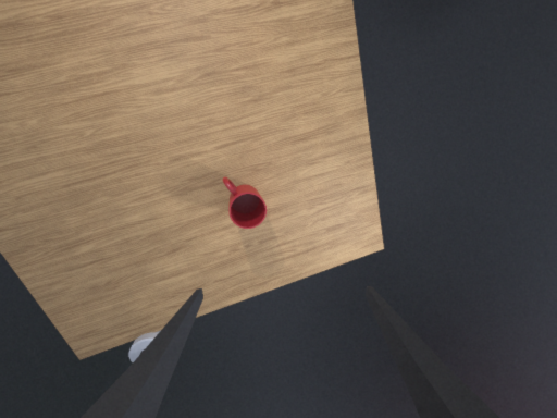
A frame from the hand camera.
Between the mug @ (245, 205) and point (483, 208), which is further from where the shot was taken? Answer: Point (483, 208).
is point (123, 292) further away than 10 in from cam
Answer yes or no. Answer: Yes.
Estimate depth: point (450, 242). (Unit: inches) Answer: 66.2 in.
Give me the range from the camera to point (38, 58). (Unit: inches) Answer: 14.4 in.
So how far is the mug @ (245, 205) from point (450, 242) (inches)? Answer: 73.6 in.
